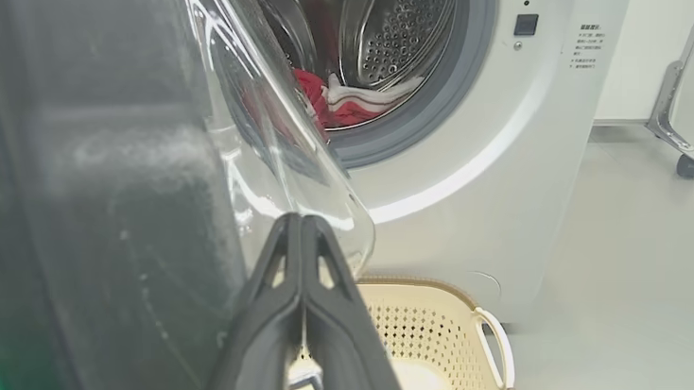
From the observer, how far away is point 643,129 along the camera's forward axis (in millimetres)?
1229

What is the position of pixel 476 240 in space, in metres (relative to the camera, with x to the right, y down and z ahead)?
(0.157, 0.055, 0.589)

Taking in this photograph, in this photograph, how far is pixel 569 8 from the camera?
43.5 centimetres

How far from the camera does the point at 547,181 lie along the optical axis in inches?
21.30

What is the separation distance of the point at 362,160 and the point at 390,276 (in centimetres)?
17.9

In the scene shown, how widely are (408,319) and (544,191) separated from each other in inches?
8.67

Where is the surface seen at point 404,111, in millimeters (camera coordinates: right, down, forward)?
(61, -90, 504)

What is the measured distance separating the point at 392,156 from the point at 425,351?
238mm

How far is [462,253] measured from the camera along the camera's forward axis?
1.977 feet

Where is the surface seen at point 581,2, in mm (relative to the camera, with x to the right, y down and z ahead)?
(212, -175, 431)

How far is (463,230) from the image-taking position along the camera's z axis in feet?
1.892

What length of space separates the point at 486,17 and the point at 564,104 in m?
0.122

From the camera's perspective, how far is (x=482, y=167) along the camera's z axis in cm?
52.1

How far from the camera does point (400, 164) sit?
1.739 feet

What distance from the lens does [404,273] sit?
617 mm

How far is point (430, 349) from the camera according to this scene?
56.8 centimetres

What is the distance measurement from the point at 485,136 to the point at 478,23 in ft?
0.403
